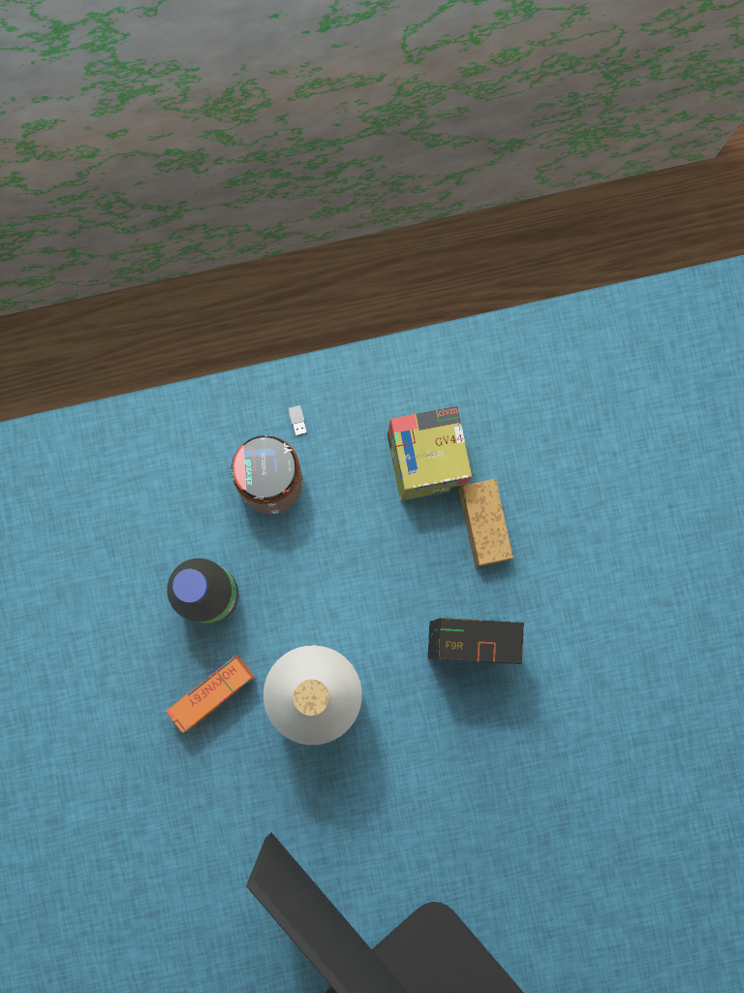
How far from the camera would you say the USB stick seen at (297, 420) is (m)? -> 1.70 m from the camera.
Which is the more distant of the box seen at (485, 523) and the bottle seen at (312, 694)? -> The box is the more distant one.
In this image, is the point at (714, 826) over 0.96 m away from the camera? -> yes
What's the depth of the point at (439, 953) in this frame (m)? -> The depth is 1.65 m.
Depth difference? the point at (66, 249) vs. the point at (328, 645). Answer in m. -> 0.46 m, approximately.
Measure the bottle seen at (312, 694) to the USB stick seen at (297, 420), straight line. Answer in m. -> Approximately 0.41 m.
